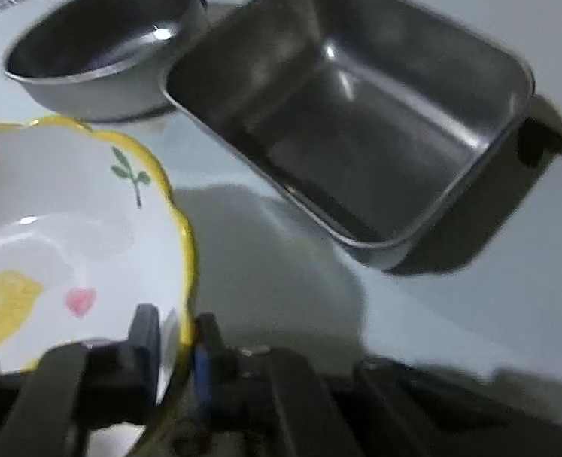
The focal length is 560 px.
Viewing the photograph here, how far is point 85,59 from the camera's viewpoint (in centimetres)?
32.1

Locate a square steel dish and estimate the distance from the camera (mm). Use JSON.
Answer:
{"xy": [356, 106], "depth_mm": 255}

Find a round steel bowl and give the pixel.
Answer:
(100, 53)

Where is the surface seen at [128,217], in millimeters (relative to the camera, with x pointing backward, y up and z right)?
(-183, 3, -51)

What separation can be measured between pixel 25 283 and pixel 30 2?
0.284 metres

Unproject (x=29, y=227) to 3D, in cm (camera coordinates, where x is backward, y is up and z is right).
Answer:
(-20.0, 0.0, -9.5)

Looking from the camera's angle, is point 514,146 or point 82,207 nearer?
point 82,207

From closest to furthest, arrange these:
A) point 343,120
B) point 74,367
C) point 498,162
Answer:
point 74,367
point 498,162
point 343,120

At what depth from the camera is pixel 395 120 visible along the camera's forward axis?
0.246 metres

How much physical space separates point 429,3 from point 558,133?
0.340ft

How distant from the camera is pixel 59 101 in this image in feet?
0.875

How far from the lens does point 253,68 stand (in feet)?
0.869

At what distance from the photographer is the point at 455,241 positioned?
0.212 meters

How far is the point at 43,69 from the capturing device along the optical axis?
30.7cm

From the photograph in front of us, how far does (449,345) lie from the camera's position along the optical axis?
193 mm

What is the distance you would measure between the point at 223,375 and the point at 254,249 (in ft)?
0.439

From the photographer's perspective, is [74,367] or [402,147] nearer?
[74,367]

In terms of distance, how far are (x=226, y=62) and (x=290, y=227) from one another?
88 millimetres

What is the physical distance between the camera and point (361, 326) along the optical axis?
204 mm
